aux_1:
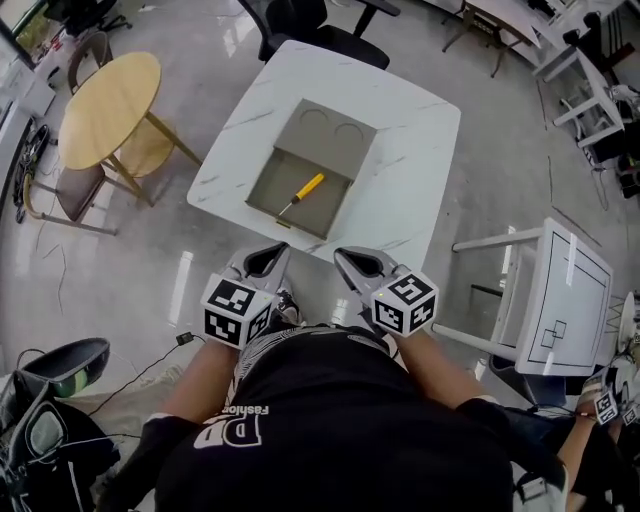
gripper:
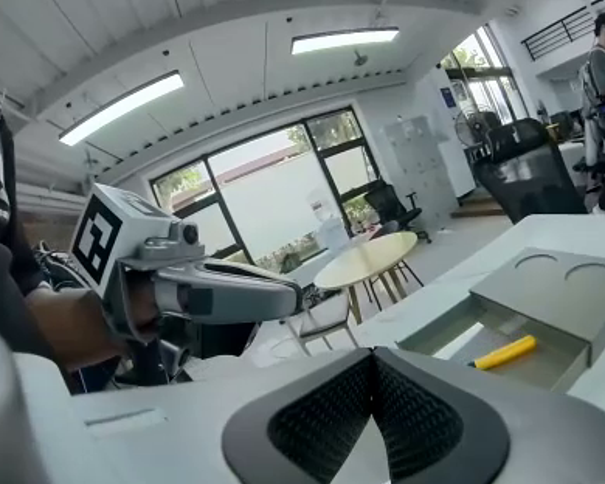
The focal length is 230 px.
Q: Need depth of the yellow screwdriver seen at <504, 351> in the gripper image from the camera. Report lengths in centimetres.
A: 22 cm.
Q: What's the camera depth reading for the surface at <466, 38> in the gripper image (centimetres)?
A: 203 cm.
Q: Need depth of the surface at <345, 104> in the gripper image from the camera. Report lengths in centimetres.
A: 363 cm.
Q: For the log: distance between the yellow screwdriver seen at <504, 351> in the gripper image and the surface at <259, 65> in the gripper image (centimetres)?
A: 320 cm.
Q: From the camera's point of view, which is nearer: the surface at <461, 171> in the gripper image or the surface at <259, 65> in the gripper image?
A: The surface at <259, 65> in the gripper image.
